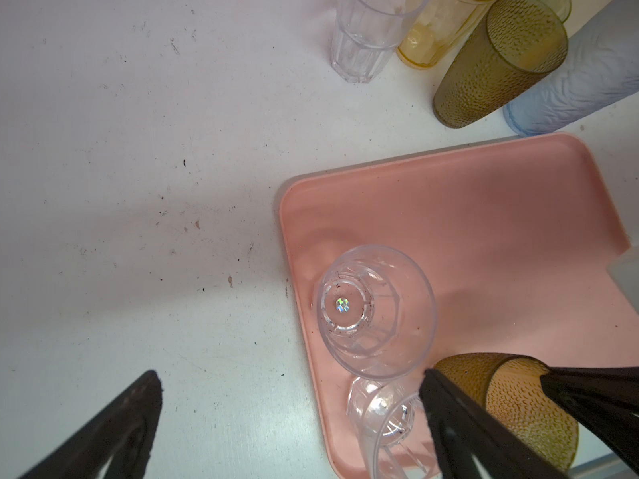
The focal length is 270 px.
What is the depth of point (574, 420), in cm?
18.8
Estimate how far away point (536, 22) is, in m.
0.25
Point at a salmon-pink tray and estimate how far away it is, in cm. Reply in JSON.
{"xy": [500, 215], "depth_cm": 30.0}
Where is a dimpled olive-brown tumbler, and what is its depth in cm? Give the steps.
Pixel: (516, 47)
Endpoints: (472, 32), (517, 95)
Size in pixels = sqrt((517 - 472)^2 + (95 - 32)^2) = 77 px
True size: about 6.9 cm
Distance = focal length * true size / size in pixels = 270 * 6.9 / 77 = 24.2 cm
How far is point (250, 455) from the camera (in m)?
0.23
